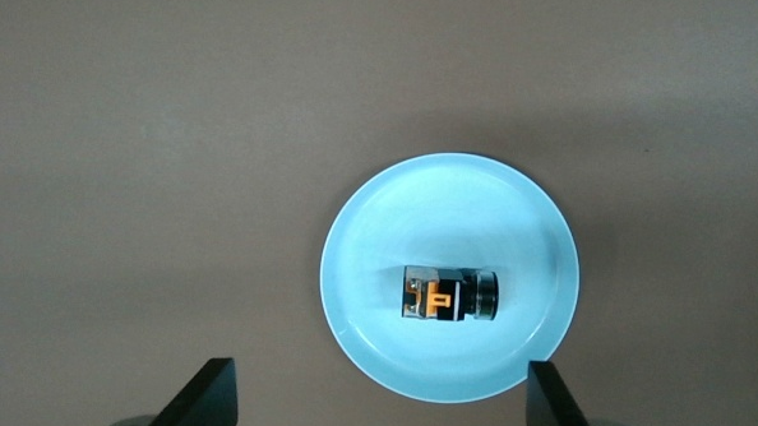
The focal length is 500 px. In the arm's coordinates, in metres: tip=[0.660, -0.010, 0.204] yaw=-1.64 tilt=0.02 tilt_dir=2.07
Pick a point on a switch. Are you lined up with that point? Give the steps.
Switch: at (447, 296)
Going straight down, the gripper lands at: (403, 257)
Gap right in the picture ≈ 0.031 m
Gap up in the picture ≈ -0.021 m
Picture right, in the arm's axes = (cos(yaw), sin(yaw)) = (cos(-1.64), sin(-1.64)) = (-0.069, -0.998)
Picture up, in the arm's axes = (-sin(yaw), cos(yaw)) = (0.998, -0.069)
Move = gap right × picture right + gap up × picture up = 0.031 × (-0.069, -0.998) + (-0.021) × (0.998, -0.069) = (-0.023, -0.029) m
Goal = tip + move = (0.660, -0.010) + (-0.023, -0.029) = (0.637, -0.039) m
Distance to move = √((-0.023)² + (-0.029)²) = 0.037 m
Lined up (within 0.02 m)? 0.037 ≥ 0.02, so no
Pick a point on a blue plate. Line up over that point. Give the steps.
Blue plate: at (383, 222)
Going straight down, the gripper lands at: (403, 257)
Gap right in the picture ≈ -0.015 m
Gap up in the picture ≈ 0.026 m
Picture right, in the arm's axes = (cos(yaw), sin(yaw)) = (cos(-1.64), sin(-1.64)) = (-0.069, -0.998)
Picture up, in the arm's axes = (-sin(yaw), cos(yaw)) = (0.998, -0.069)
Move = gap right × picture right + gap up × picture up = -0.015 × (-0.069, -0.998) + 0.026 × (0.998, -0.069) = (0.027, 0.013) m
Goal = tip + move = (0.660, -0.010) + (0.027, 0.013) = (0.687, 0.003) m
Distance to move = √(0.027² + 0.013²) = 0.030 m
Lined up before the move (within 0.02 m)? 0.030 ≥ 0.02, so no
